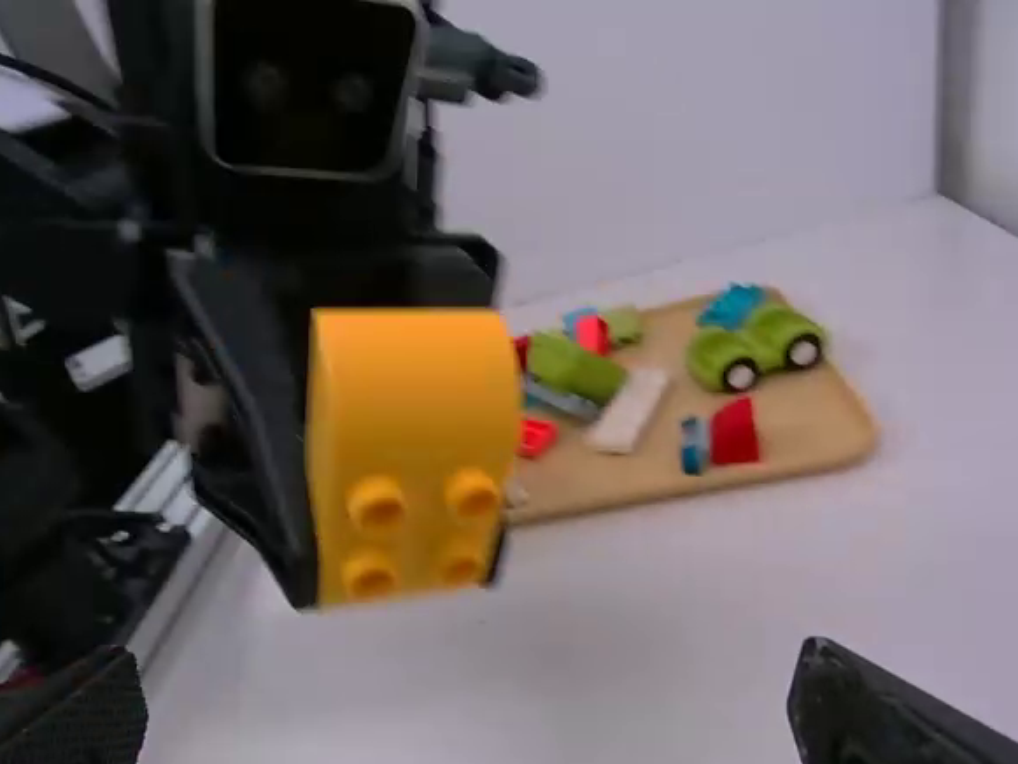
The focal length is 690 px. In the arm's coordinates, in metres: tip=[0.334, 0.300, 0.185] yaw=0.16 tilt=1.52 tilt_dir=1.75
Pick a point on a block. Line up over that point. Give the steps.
Block: at (409, 438)
Where the gripper would land: below the image
Offset right in the image ≈ -0.001 m
Offset up in the image ≈ 0.025 m
Image right, in the arm's axes = (cos(yaw), sin(yaw)) = (cos(0.16), sin(0.16)) = (0.987, 0.159)
Image up, in the arm's axes = (-sin(yaw), cos(yaw)) = (-0.159, 0.987)
Move = offset right · image right + offset up · image up = -0.001 · (0.987, 0.159) + 0.025 · (-0.159, 0.987) = (-0.005, 0.025) m
Goal = tip + move = (0.334, 0.300) + (-0.005, 0.025) = (0.329, 0.325) m
Length of the move = √((-0.005)² + 0.025²) = 0.025 m
Lined up before the move (within 0.02 m)? 0.025 ≥ 0.02, so no
